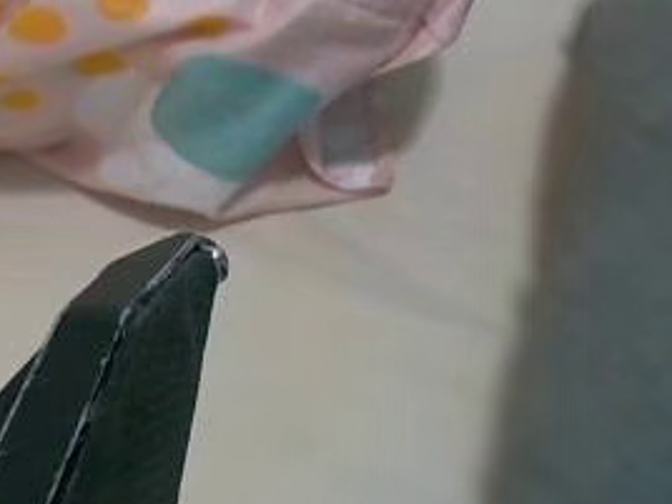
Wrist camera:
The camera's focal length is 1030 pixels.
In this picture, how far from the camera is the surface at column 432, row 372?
31.7cm.

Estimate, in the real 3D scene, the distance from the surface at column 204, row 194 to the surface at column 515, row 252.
11.0cm.

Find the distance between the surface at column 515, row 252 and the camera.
35.7cm.

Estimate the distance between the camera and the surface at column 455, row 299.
33.9cm.

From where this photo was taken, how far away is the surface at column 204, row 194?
32.5cm.

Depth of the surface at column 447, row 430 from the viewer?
30.3cm.

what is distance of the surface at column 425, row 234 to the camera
35.7cm.

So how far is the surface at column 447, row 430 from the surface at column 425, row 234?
7.9cm.

